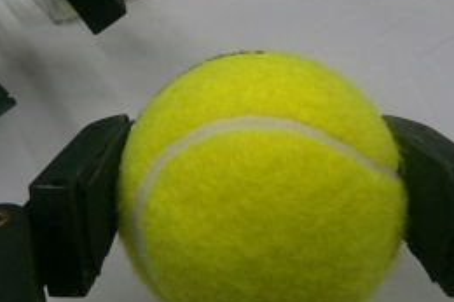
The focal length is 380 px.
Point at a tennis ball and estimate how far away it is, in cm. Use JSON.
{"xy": [262, 198], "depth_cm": 5.4}
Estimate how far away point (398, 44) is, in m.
0.225
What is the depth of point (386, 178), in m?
0.061
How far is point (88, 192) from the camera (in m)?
0.064
